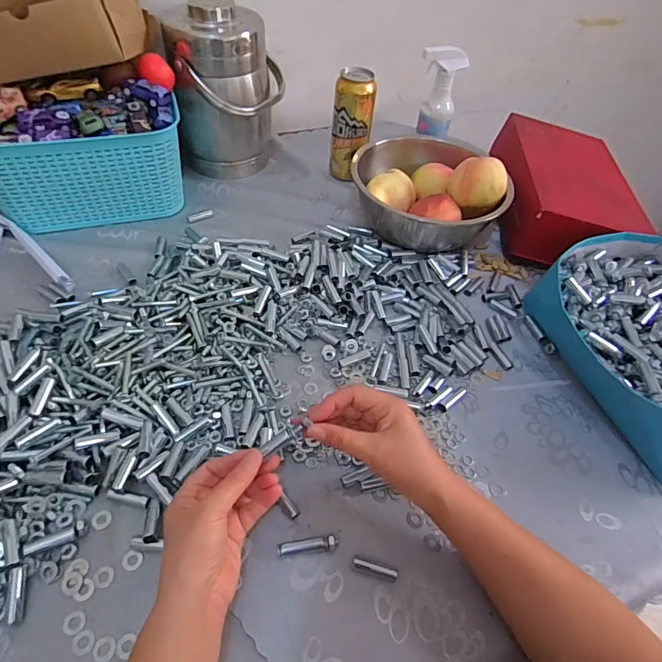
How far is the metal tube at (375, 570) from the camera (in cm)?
38.4
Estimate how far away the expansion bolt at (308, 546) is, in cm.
39.6
